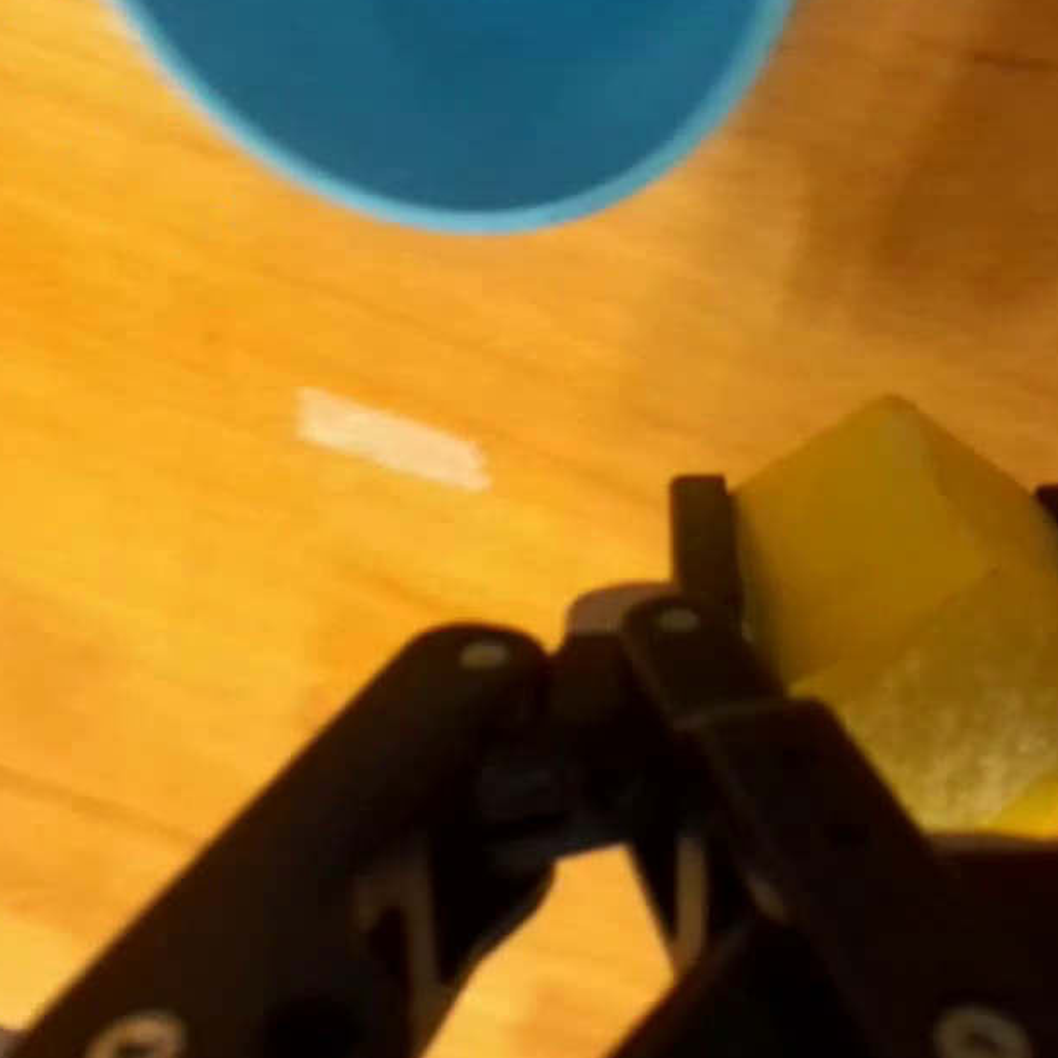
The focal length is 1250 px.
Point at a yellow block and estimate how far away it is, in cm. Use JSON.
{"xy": [946, 607], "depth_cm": 12.6}
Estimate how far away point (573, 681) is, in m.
0.122
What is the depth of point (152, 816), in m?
0.362
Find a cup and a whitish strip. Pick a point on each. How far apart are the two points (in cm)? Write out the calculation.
Cup: at (469, 96), depth ≈ 17.5 cm
Whitish strip: at (392, 443), depth ≈ 27.0 cm
Difference across the image ≈ 5.7 cm
Depth difference = 27.0 - 17.5 = 9.5 cm
Distance = √(difference across the image² + depth difference²) = √(5.7² + 9.5²) = 11.1 cm
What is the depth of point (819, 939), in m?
0.075
